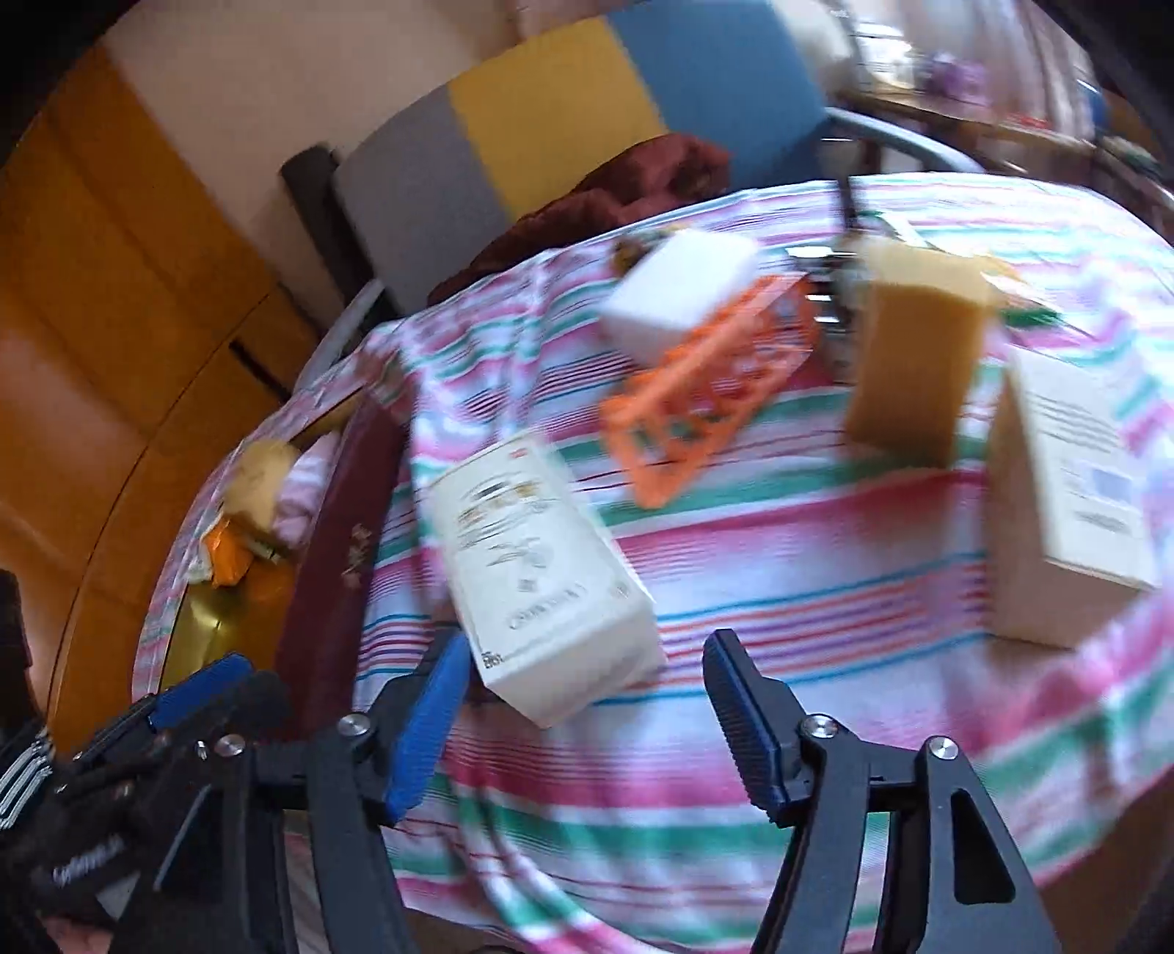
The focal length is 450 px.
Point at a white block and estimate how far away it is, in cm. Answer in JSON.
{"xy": [556, 614], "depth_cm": 12.3}
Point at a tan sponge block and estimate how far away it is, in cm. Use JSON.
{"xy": [931, 303], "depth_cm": 11.3}
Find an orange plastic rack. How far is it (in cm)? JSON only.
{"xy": [679, 412], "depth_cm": 22.0}
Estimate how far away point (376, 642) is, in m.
0.215
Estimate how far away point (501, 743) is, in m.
0.161
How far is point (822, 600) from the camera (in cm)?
14.2
